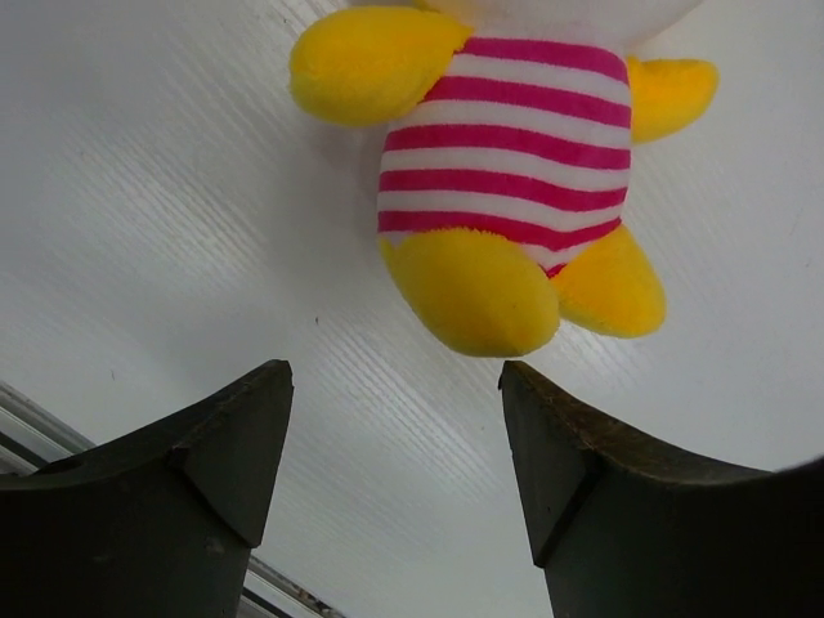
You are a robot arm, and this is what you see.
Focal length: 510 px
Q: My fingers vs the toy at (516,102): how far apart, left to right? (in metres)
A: I'd say 0.032 metres right.
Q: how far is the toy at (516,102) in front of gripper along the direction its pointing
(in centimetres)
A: Around 4.3 centimetres forward.
